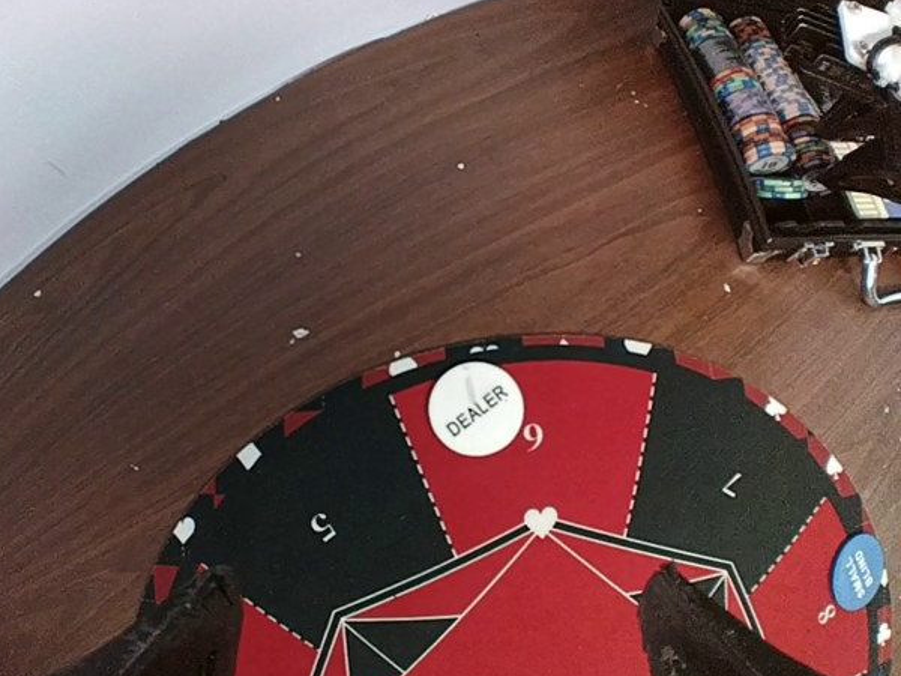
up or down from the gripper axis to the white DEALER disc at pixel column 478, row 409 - down
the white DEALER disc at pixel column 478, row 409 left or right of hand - right
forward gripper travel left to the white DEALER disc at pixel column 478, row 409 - 15 centimetres
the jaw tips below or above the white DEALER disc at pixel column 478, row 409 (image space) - below
